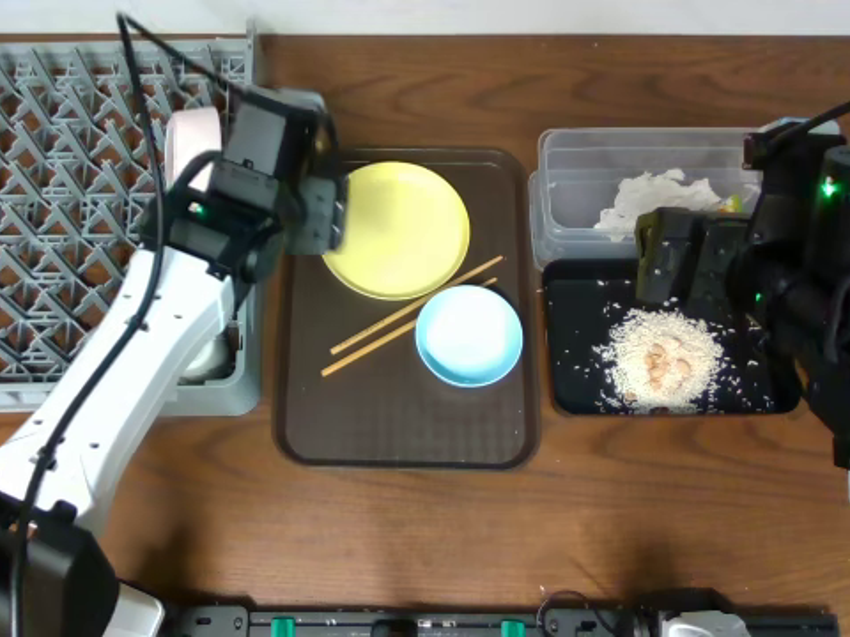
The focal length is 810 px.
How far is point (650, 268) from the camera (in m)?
0.545
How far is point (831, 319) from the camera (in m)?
0.431
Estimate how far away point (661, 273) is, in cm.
54.7
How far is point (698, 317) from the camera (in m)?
0.539
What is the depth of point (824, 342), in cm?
41.0
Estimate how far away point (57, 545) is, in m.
0.402
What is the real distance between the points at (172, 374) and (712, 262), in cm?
35.2
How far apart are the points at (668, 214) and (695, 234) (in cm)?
2.1
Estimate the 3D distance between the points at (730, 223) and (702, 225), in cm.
1.8
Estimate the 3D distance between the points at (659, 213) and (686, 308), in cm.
6.6
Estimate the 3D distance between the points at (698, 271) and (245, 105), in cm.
32.1
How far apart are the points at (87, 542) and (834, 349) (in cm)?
38.5
